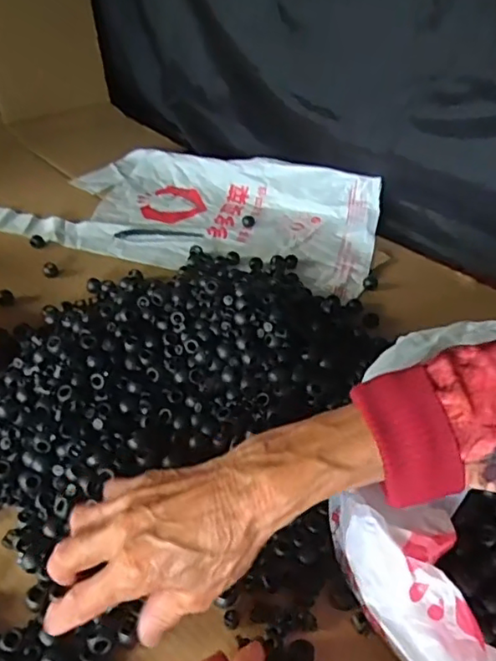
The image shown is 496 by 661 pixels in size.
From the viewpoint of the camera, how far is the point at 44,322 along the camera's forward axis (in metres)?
0.538

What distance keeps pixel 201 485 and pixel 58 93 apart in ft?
2.694

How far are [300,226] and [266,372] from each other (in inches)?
12.36

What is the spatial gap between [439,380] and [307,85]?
52.9 cm

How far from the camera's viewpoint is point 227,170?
782 mm

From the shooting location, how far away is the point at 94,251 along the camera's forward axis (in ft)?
2.178

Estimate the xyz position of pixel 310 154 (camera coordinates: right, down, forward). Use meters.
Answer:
(0.083, -0.233, 0.786)

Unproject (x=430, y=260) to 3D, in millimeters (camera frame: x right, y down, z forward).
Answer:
(213, -83, 704)

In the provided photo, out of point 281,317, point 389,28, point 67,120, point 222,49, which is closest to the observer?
point 281,317

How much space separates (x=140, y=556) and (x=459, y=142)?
53.4 centimetres

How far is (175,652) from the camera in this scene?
34.9 centimetres

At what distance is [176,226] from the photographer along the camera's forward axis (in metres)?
0.714

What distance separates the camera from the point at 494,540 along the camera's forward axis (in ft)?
1.143

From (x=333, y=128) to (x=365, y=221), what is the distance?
122 millimetres

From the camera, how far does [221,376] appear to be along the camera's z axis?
1.569ft

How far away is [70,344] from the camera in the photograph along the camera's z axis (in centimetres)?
46.9

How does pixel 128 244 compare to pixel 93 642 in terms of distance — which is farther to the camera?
pixel 128 244

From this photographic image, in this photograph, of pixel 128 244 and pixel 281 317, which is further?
pixel 128 244

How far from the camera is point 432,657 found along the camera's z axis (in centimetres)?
28.1

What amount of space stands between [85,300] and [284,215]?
0.945ft

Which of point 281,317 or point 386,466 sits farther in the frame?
point 281,317

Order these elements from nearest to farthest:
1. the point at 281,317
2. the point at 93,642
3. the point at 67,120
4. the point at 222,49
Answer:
the point at 93,642
the point at 281,317
the point at 222,49
the point at 67,120

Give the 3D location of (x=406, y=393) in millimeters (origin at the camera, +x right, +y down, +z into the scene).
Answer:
(82, 32, 312)
